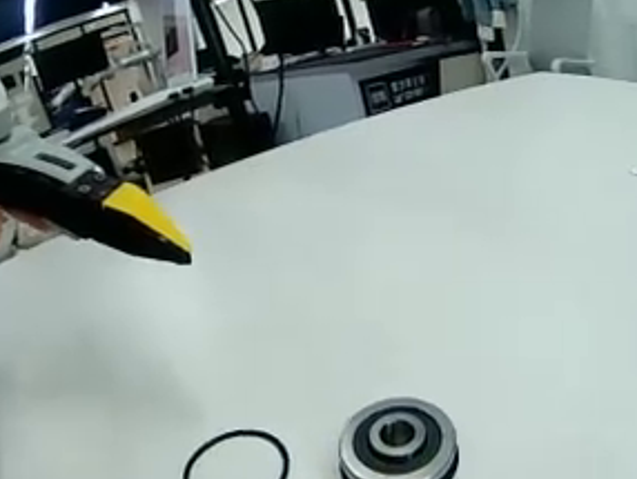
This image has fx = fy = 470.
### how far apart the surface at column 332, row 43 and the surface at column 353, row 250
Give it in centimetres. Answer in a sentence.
A straight line from the surface at column 332, row 43 to the surface at column 353, row 250 would be 265.1 cm long.

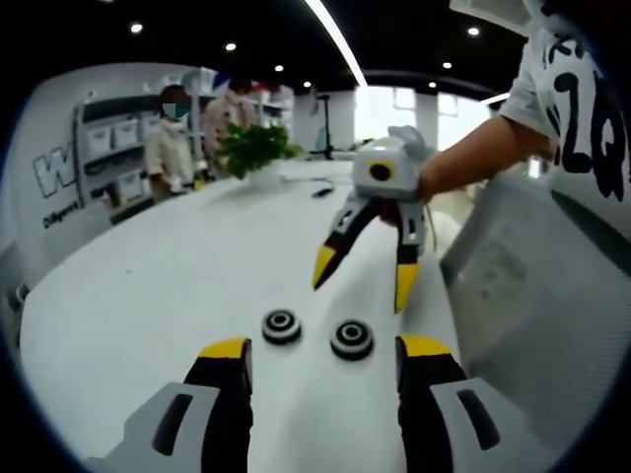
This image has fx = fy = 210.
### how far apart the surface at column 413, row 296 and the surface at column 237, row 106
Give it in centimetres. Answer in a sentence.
A straight line from the surface at column 413, row 296 to the surface at column 237, row 106 would be 180.6 cm long.

